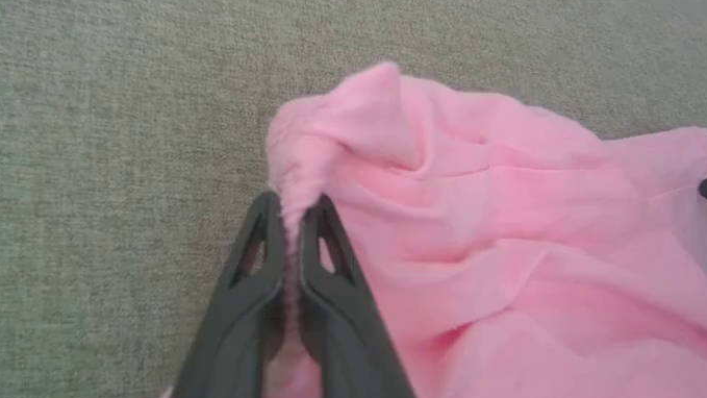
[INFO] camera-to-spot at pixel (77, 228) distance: 13.2 centimetres.
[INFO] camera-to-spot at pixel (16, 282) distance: 12.2 centimetres.
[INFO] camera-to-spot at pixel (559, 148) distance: 20.2 centimetres.
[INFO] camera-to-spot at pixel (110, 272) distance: 13.4 centimetres.
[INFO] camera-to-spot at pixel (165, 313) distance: 13.9 centimetres.
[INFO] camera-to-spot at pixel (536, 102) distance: 24.6 centimetres.
